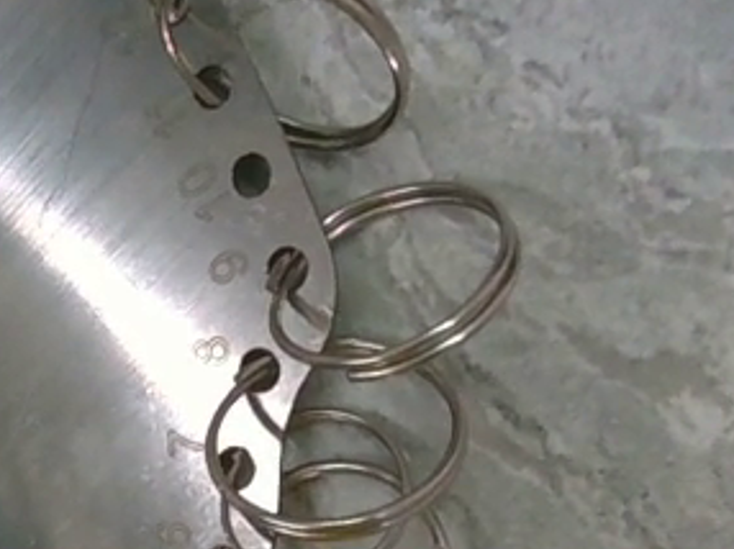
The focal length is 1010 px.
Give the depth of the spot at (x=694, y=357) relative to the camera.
Approximately 8.8 centimeters.
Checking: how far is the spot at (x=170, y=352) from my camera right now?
Approximately 9.8 centimeters.
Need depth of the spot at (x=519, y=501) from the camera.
Approximately 9.1 centimeters.
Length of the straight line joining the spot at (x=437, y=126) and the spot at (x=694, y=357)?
Approximately 3.1 centimeters.
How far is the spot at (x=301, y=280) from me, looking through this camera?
Approximately 9.5 centimeters.
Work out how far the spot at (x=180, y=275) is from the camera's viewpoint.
Approximately 9.8 centimeters.
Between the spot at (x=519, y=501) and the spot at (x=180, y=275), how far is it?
Approximately 3.9 centimeters.
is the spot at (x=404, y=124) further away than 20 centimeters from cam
No.
